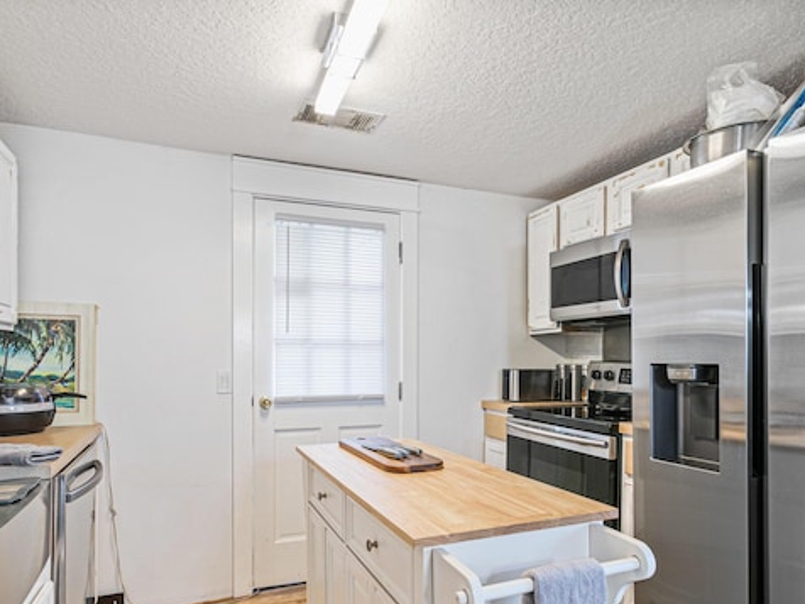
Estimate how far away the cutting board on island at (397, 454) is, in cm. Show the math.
Edge pixels: (342, 438), (439, 469)
Real size: about 32.4 cm
Size in pixels = sqrt((439 - 342)^2 + (469 - 438)^2) = 102 px
Focal length: about 520 px
Depth = focal length * real size / size in pixels = 520 * 32.4 / 102 = 165.2 cm
